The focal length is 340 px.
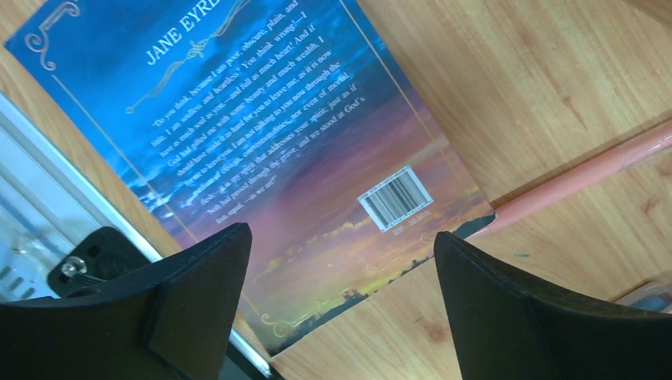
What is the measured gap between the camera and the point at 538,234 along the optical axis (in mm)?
195

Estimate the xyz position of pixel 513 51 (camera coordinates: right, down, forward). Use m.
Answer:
(0.085, -0.071, 0.169)

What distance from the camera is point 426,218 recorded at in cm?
17.0

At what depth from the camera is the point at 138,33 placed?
0.519 ft

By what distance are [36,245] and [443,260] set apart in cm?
27.8

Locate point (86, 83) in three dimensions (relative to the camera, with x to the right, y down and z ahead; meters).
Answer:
(-0.125, -0.054, 0.165)

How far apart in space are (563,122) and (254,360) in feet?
0.827

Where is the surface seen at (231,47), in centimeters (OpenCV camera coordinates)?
(-5.1, -6.7, 15.6)

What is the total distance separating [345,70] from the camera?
0.154m

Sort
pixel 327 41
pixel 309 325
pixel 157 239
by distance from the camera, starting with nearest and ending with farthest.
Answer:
1. pixel 327 41
2. pixel 309 325
3. pixel 157 239

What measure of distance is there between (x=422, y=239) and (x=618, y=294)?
13.3 cm

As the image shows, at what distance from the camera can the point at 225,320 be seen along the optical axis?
0.121 metres

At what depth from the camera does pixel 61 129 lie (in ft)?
0.694

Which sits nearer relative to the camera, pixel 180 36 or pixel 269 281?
pixel 180 36

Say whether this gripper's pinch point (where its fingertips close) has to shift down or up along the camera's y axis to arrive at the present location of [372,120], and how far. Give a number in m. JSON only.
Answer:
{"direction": "up", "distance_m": 0.052}

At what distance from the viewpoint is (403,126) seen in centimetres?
15.8

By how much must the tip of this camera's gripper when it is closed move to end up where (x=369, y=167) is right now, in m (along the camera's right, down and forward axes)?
(0.014, -0.031, 0.016)

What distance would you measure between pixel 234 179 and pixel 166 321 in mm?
102

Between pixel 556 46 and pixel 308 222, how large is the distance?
15.1cm

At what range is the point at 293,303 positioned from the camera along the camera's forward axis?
191mm

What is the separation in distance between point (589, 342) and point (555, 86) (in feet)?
0.508

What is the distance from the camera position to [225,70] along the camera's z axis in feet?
0.524

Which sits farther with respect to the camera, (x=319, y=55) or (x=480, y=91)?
(x=480, y=91)

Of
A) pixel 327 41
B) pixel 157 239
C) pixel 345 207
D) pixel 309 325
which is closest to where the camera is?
pixel 327 41

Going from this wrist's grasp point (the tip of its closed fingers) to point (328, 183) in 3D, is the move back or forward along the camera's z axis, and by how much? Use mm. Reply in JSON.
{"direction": "forward", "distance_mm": 21}

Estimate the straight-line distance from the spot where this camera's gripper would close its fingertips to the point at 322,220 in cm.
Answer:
2.9

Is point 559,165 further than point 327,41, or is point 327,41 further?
point 559,165
